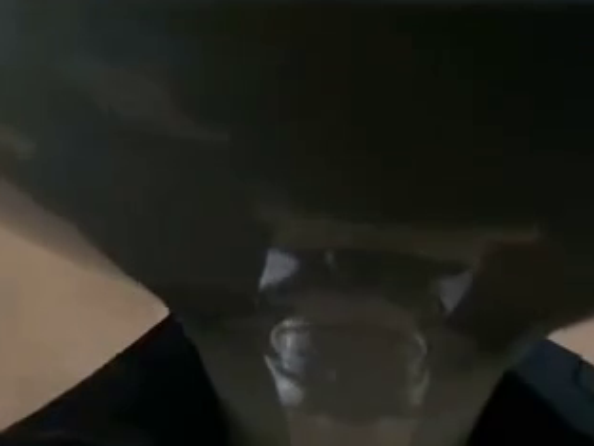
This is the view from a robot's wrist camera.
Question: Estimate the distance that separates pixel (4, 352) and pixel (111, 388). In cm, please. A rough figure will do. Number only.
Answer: 19

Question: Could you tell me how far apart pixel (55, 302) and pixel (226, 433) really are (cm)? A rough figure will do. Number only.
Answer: 20

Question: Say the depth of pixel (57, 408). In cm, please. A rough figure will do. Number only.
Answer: 6

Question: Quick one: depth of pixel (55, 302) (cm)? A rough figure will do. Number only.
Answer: 26

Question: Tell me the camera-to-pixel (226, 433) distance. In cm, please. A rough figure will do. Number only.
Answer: 8

